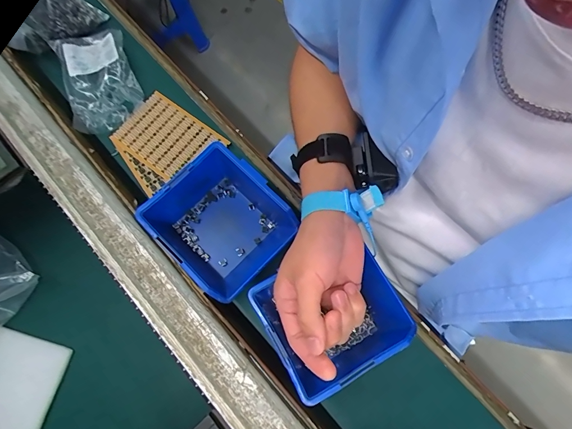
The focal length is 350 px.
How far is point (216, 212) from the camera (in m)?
0.36
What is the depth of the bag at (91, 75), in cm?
47.3
